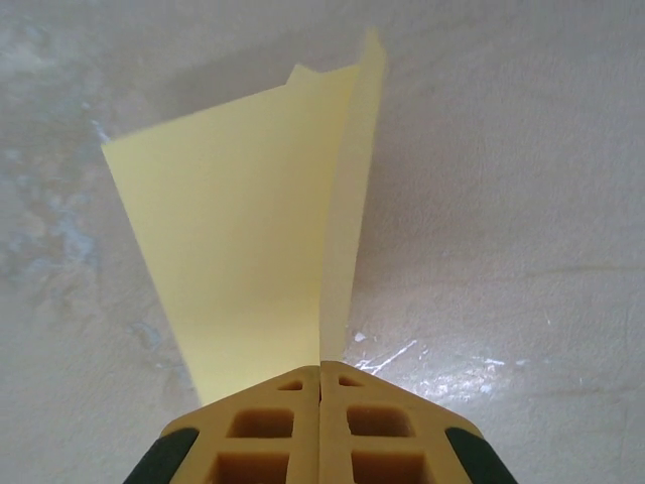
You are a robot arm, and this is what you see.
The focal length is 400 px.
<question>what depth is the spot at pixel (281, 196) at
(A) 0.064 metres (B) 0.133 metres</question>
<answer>(B) 0.133 metres</answer>
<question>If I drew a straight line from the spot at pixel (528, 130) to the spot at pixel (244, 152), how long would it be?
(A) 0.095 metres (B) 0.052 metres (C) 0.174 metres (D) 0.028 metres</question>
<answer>(A) 0.095 metres</answer>
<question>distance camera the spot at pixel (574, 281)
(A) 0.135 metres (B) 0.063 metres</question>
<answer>(A) 0.135 metres</answer>
